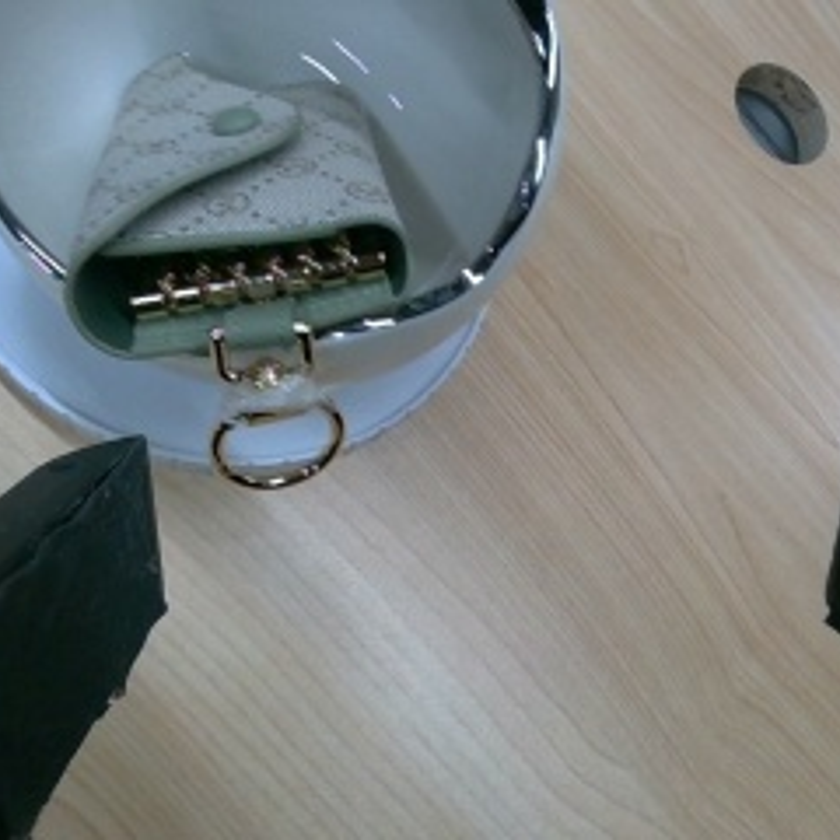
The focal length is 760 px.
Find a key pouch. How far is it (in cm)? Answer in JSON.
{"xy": [236, 194], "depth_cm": 14.6}
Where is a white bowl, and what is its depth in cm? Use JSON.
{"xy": [467, 152], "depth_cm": 18.3}
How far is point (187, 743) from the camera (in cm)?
20.4
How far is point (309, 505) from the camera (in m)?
0.229
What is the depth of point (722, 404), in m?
0.285
